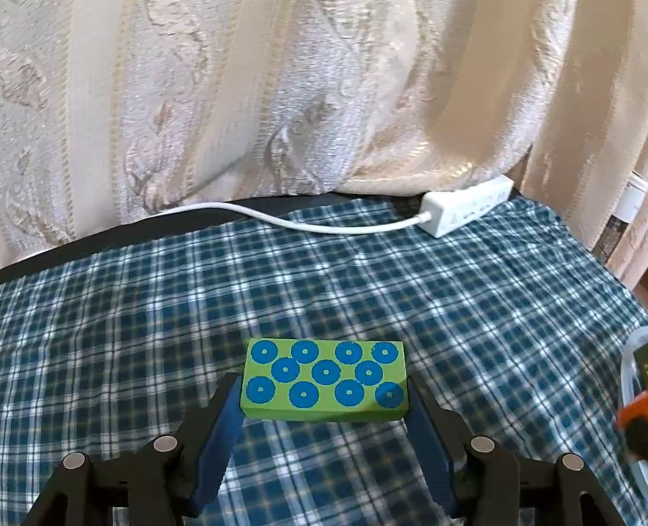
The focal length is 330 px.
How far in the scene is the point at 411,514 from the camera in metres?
0.14

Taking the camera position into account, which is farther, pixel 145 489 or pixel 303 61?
pixel 303 61

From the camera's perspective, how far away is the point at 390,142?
376 millimetres

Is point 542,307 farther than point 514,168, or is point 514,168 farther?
point 514,168

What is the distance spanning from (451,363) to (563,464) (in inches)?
6.94

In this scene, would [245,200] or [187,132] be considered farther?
[245,200]

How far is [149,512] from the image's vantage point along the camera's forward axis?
1.80 inches

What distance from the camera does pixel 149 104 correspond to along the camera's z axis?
258mm

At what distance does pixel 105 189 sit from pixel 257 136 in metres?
0.18

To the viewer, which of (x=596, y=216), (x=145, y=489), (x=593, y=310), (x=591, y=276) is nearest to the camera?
(x=145, y=489)

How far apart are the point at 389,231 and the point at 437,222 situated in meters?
0.05

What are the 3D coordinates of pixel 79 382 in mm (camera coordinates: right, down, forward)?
(-188, 87, 188)

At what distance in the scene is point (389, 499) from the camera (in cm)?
15.0

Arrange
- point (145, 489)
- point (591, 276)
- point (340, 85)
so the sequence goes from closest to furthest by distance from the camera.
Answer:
point (145, 489)
point (340, 85)
point (591, 276)

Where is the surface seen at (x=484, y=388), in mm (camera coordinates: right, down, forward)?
(119, 90, 209)

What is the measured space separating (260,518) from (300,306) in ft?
0.54

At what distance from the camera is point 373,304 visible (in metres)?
0.27

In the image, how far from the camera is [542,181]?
49.9cm

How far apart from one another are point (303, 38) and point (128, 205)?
0.839ft

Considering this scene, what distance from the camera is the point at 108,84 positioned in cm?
22.8

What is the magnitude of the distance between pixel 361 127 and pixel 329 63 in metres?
0.08

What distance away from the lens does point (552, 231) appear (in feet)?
1.29

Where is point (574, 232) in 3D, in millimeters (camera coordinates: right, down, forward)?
(467, -70, 482)
